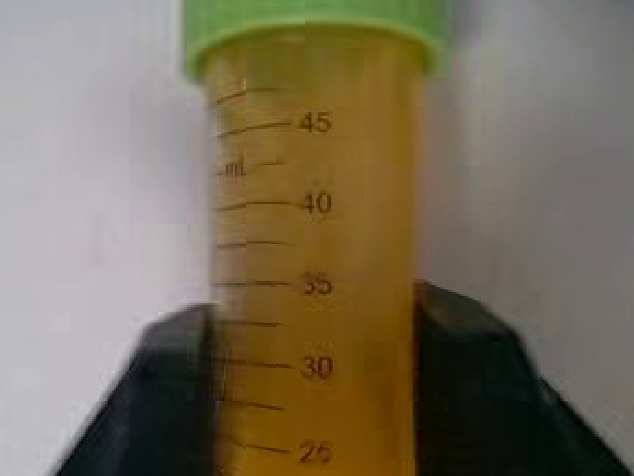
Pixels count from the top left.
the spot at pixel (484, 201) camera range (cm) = 11.6
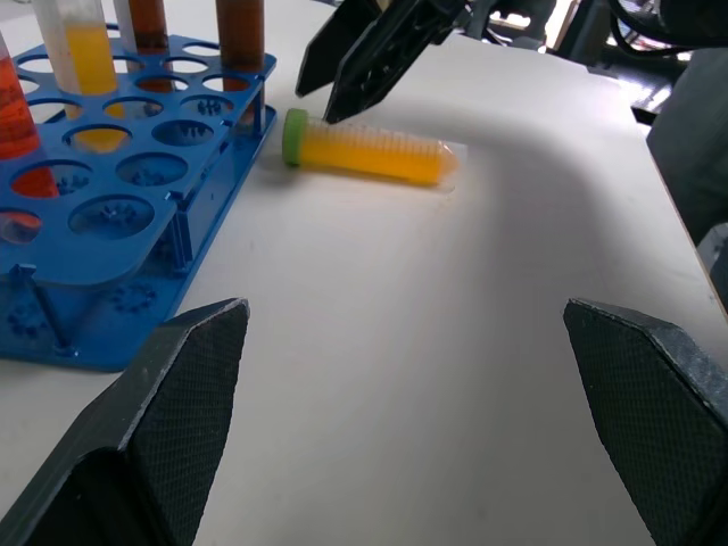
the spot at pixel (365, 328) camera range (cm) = 19.8
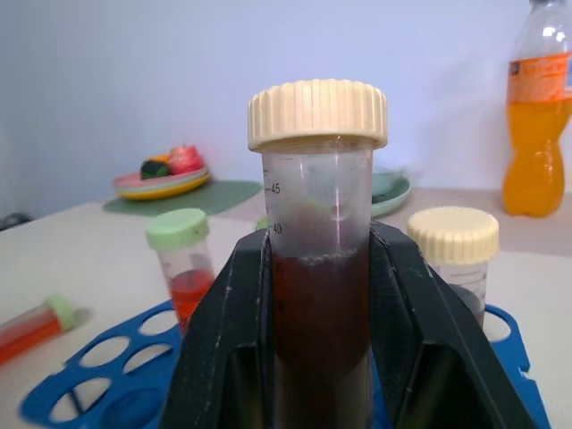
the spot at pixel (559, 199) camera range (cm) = 40.7
